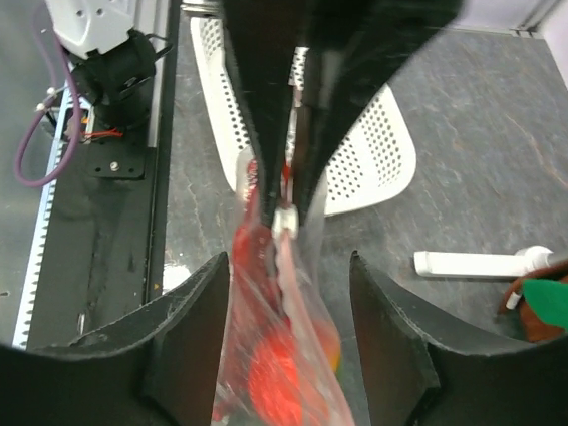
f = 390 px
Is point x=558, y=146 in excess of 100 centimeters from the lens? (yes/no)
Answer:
no
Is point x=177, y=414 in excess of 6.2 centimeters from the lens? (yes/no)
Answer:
yes
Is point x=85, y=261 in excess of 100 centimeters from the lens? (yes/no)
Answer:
no
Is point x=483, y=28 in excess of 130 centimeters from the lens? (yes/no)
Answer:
no
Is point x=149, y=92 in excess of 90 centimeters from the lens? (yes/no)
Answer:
no
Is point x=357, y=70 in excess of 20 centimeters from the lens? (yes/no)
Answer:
no
